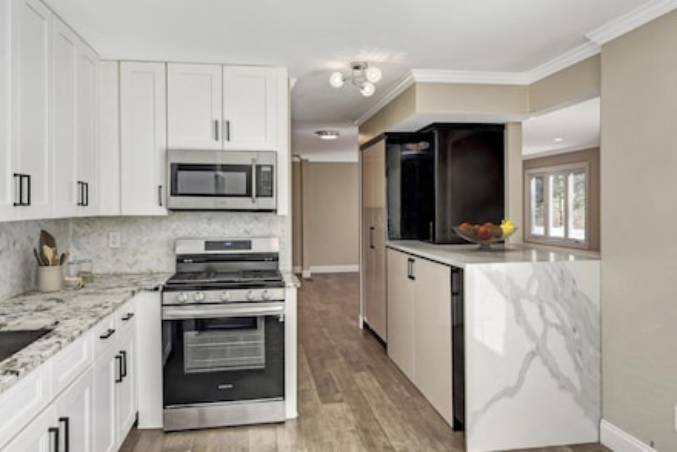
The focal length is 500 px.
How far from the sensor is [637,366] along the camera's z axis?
2664 mm

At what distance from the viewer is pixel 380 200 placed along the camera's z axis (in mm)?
4745

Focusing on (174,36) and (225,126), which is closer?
(174,36)

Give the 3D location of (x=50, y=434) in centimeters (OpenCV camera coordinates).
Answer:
(-101, 73, 179)

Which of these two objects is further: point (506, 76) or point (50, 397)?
point (506, 76)

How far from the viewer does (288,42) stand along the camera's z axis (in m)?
2.88

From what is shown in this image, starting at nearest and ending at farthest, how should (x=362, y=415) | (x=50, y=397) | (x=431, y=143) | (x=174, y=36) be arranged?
(x=50, y=397) < (x=174, y=36) < (x=362, y=415) < (x=431, y=143)

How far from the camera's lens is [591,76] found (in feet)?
10.1

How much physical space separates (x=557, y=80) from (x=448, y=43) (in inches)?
38.5

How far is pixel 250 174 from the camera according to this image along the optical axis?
3.36 meters

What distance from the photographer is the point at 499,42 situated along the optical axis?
2.93 meters

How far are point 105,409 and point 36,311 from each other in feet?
1.89

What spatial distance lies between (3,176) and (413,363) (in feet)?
9.55

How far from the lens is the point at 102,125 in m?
3.22

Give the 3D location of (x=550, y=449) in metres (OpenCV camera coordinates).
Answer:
(1.19, 1.25, 2.91)

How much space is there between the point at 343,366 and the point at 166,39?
2898 millimetres

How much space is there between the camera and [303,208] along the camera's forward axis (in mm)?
9830

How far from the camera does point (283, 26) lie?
8.61 ft

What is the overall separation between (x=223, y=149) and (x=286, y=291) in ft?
3.47

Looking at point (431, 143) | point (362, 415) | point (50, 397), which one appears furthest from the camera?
point (431, 143)

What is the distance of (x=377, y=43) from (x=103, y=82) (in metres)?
1.82

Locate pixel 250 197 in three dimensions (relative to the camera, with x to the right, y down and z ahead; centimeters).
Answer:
(-60, -20, 337)

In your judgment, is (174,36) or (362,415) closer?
(174,36)
